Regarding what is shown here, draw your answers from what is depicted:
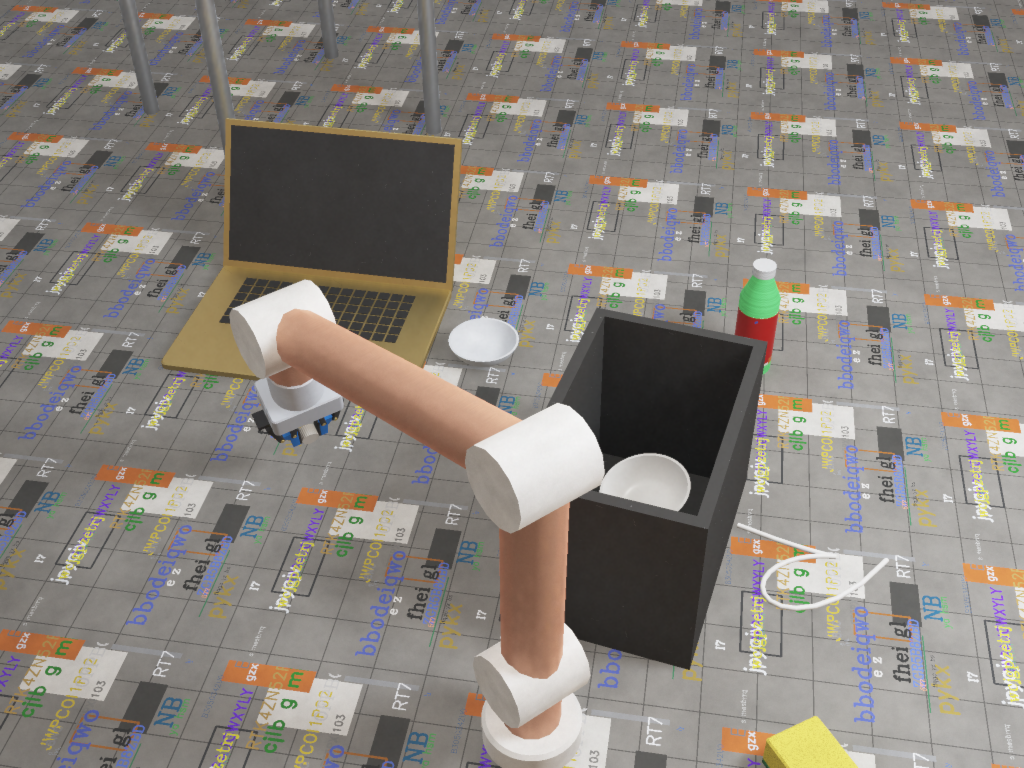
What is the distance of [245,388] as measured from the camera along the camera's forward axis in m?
1.65

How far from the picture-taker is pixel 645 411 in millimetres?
1472

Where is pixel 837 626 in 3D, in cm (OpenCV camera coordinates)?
(35.7, 26.6, 133.2)

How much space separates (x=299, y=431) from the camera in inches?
56.04

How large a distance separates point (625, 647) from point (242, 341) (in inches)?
20.41

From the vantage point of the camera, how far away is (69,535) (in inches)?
57.16

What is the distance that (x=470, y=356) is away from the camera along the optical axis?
66.56 inches

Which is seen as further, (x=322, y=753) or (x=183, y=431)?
(x=183, y=431)

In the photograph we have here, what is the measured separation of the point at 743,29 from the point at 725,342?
133.3cm

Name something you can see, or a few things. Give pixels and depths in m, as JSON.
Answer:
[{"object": "laptop", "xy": [331, 236], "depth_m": 1.812}, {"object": "bowl", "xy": [649, 481], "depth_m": 1.405}]

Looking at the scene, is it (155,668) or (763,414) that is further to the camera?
(763,414)

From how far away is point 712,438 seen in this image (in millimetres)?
1462

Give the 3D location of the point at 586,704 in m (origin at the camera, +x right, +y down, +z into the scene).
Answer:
(0.077, 0.333, 1.260)

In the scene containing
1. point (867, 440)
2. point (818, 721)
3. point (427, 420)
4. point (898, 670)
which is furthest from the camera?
point (867, 440)

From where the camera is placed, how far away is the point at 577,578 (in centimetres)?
126.0

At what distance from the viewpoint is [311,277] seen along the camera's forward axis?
5.993 ft

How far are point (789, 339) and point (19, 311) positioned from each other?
112.4 cm

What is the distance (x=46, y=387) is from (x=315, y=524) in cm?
47.7
